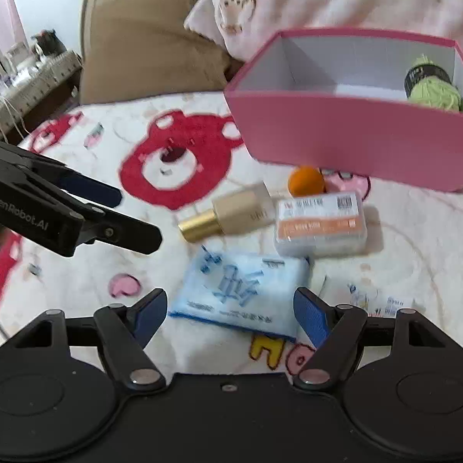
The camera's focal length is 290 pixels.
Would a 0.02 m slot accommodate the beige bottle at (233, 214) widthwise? nope
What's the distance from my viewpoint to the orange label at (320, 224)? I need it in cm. 25.7
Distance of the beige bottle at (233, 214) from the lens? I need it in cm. 31.1
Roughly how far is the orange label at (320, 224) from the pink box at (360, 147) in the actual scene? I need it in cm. 9.8
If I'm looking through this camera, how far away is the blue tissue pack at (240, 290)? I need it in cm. 26.4
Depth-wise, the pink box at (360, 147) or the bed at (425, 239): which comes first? bed
